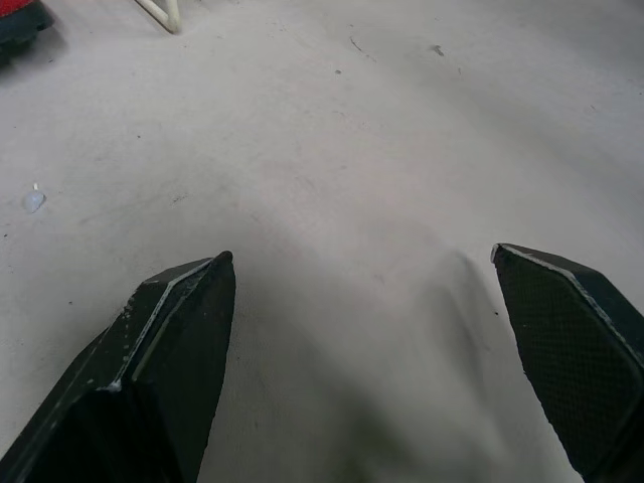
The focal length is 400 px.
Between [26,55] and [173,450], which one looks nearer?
[173,450]

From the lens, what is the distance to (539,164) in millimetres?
137

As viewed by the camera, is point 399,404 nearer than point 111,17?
Yes

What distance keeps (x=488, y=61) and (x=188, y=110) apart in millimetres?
124

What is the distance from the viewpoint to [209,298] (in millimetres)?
79

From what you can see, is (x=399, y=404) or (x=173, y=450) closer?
(x=173, y=450)

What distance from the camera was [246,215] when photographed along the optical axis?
0.393ft

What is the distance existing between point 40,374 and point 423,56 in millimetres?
170

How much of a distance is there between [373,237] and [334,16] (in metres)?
0.114

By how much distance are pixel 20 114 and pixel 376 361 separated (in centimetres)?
14.0

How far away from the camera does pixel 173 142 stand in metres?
0.132

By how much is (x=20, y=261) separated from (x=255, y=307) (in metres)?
0.066

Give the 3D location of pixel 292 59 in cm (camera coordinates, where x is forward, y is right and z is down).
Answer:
(15.8, -1.3, -7.2)

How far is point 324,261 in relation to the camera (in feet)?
0.372

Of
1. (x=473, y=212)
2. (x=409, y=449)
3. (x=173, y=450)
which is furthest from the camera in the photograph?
(x=473, y=212)

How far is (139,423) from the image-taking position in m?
0.057

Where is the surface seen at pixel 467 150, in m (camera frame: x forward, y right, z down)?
(0.138, 0.050, -0.032)

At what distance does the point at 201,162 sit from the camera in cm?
12.9

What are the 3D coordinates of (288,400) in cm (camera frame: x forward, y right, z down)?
(9.3, -0.9, 3.8)

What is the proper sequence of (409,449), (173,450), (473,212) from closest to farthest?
(173,450)
(409,449)
(473,212)

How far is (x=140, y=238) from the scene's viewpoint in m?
0.113

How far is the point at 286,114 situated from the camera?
142 mm

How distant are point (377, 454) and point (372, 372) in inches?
0.71
